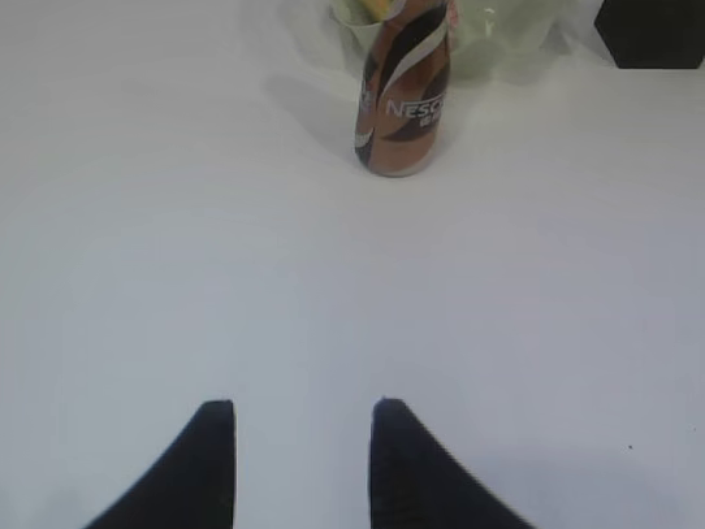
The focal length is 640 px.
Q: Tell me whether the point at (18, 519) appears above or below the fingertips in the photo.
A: Below.
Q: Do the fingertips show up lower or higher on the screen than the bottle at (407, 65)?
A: Lower.
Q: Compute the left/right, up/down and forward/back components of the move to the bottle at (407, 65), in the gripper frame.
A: 0.071 m right; 0.052 m up; 0.337 m forward.
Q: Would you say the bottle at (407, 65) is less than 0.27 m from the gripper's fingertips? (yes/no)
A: No.
